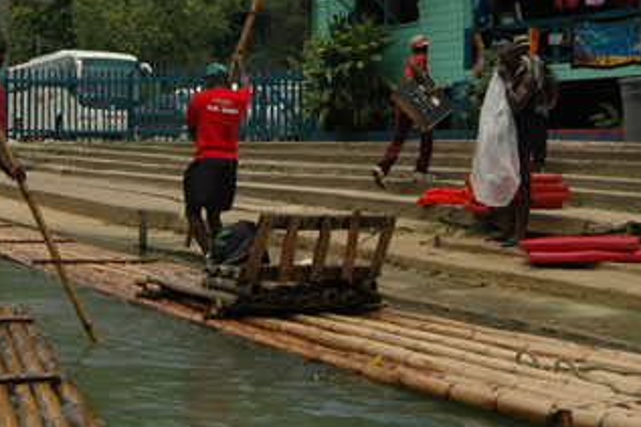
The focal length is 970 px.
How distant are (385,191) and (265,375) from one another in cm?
669

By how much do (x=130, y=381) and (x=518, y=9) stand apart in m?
13.0

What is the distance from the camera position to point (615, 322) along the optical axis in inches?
261

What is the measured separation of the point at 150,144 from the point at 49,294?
11337 mm

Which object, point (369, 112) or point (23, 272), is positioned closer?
point (23, 272)

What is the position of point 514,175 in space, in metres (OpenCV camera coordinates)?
(1.66, -0.34, 8.53)

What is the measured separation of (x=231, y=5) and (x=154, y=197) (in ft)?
137

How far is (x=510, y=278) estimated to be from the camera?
7.96 metres

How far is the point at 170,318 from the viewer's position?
269 inches

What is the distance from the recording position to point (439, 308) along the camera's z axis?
7.20m

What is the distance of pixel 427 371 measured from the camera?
514 cm

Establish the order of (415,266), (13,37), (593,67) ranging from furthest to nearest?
(13,37), (593,67), (415,266)

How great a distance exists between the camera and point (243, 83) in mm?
8561

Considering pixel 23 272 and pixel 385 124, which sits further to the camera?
pixel 385 124

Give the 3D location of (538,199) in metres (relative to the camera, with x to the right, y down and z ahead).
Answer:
(2.04, -0.14, 9.34)

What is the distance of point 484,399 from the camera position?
470 centimetres

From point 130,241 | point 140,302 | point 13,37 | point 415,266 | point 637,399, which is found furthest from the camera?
point 13,37

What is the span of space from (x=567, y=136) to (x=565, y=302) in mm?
8101

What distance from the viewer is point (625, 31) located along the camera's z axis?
15.0 metres

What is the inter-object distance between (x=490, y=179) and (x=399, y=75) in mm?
9922

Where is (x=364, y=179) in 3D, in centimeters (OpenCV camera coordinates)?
(58, -46, 1291)

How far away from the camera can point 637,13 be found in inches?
578

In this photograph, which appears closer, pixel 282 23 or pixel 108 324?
pixel 108 324
